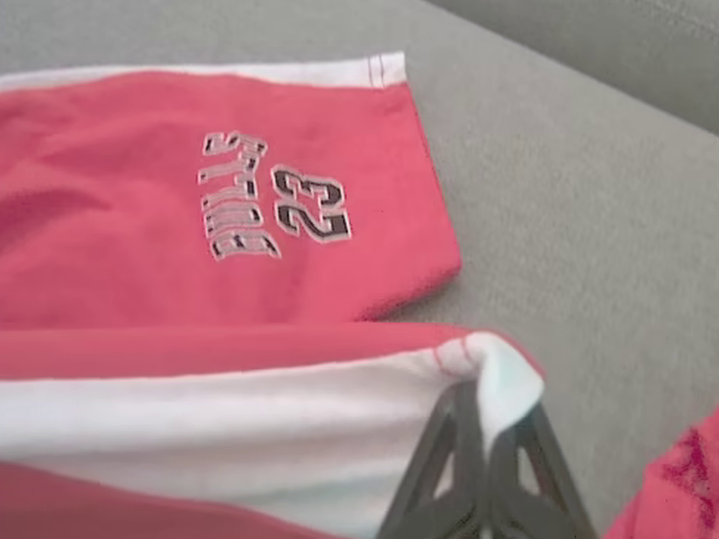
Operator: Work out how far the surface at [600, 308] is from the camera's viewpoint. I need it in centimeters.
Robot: Estimated at 30.3 centimeters.
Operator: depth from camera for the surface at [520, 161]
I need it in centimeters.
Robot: Looks like 36.3 centimeters.
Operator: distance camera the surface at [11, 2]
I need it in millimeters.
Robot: Estimated at 429 millimeters.
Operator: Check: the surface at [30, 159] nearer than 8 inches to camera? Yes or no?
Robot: No.
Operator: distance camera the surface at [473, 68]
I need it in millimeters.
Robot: The surface at [473, 68] sits about 413 millimeters away.
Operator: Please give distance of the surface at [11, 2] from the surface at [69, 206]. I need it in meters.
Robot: Around 0.179 meters, point to point.
